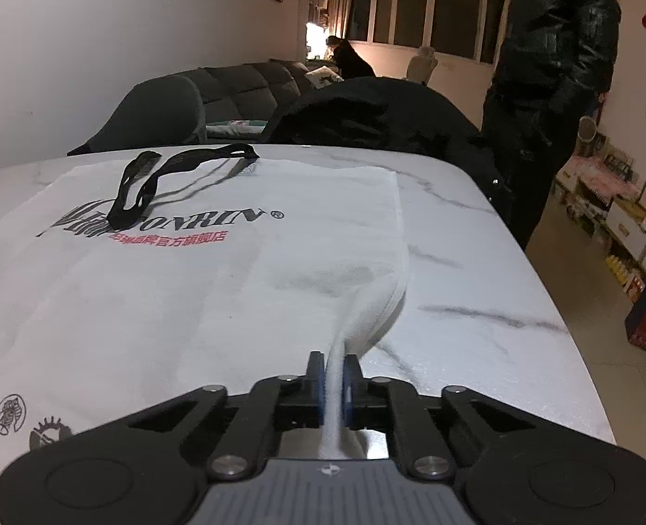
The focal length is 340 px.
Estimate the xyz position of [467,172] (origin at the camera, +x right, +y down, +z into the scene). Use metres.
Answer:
(0.354, -0.225, 0.779)

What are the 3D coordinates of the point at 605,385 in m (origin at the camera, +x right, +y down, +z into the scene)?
(1.113, 0.467, 0.952)

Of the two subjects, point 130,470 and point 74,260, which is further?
point 74,260

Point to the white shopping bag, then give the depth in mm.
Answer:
(215, 284), 221 mm

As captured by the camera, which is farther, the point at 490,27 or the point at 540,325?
the point at 490,27

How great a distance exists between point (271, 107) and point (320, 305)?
2206 millimetres

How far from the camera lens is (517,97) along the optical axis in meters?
0.885

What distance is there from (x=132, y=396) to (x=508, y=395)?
0.664 feet

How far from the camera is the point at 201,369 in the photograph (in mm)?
159

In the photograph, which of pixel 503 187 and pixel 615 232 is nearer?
pixel 503 187

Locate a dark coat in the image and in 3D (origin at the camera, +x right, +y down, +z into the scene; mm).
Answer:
[372,113], at (116, -359, 769)

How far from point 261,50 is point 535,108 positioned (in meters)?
2.382

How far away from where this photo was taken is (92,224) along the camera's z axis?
288 mm

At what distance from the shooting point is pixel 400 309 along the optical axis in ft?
0.705

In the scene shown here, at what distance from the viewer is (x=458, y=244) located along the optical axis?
292 millimetres

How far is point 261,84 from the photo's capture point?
2.084 m

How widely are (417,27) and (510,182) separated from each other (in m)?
4.098

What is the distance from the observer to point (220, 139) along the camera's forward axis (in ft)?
3.938

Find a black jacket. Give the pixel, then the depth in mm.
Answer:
(553,53), 694 mm

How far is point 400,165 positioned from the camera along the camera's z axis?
450 millimetres
